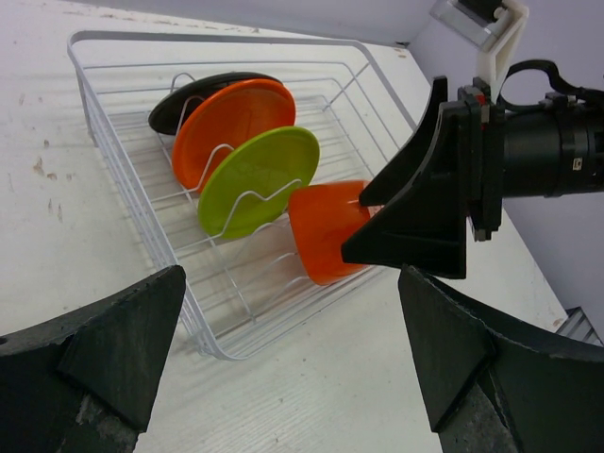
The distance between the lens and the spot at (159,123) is 36.9 centimetres.
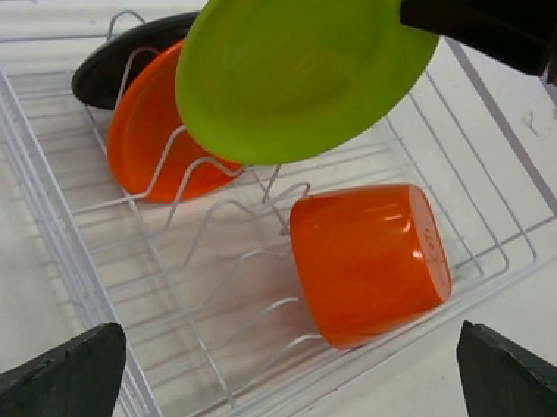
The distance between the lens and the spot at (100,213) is 41.3 centimetres.
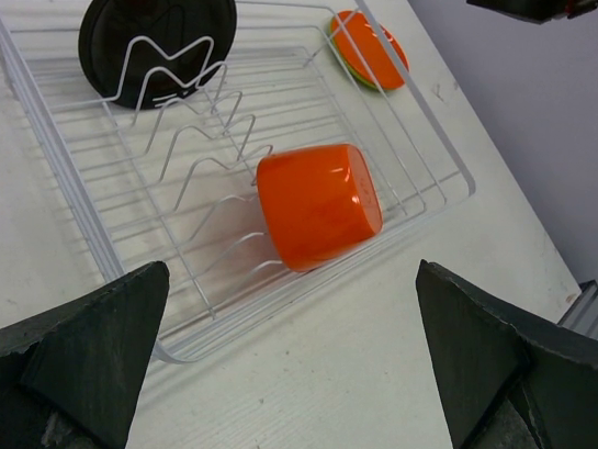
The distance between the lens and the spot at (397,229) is 55.7 centimetres.
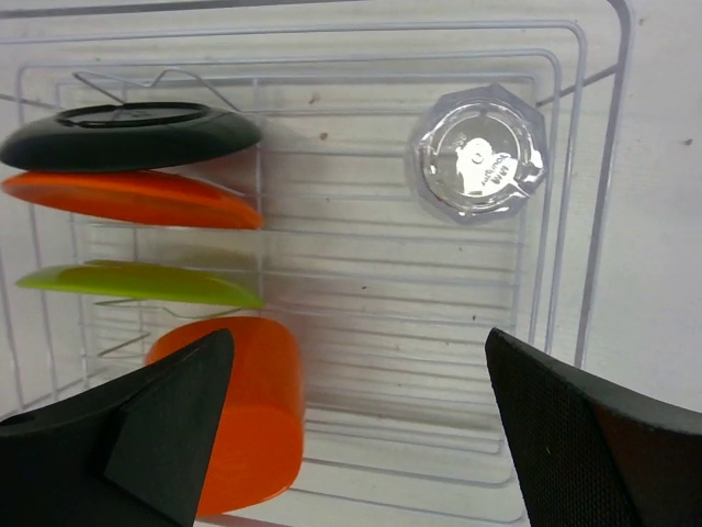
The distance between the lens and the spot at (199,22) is 32.1 centimetres.
